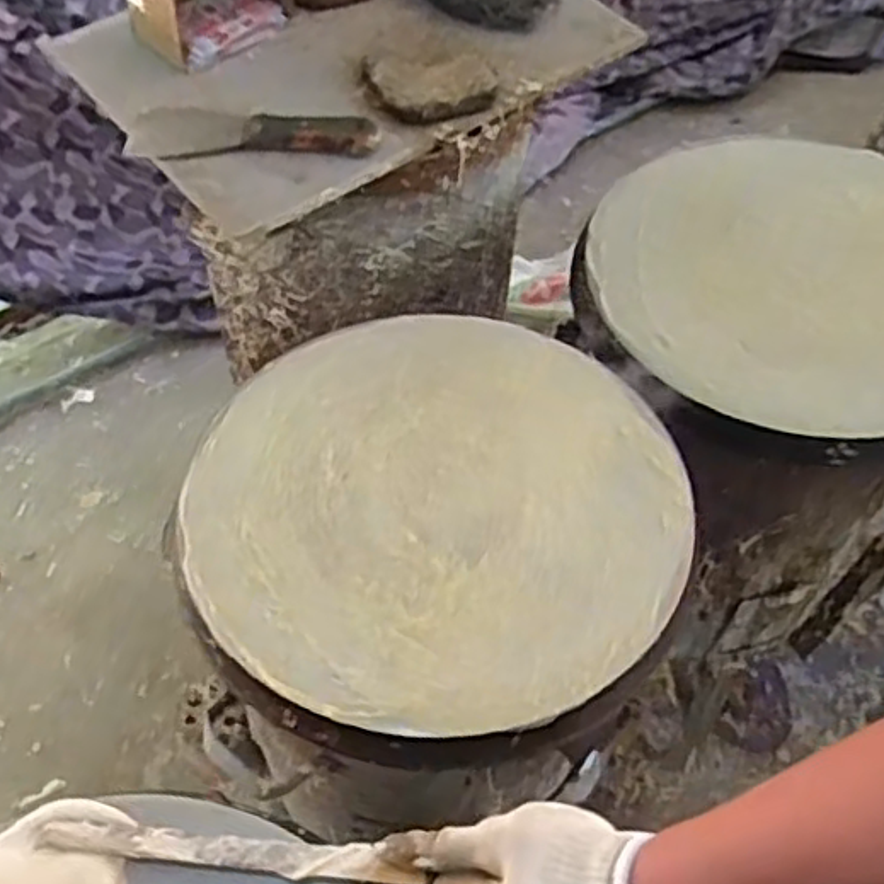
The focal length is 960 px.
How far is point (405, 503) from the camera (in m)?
0.729
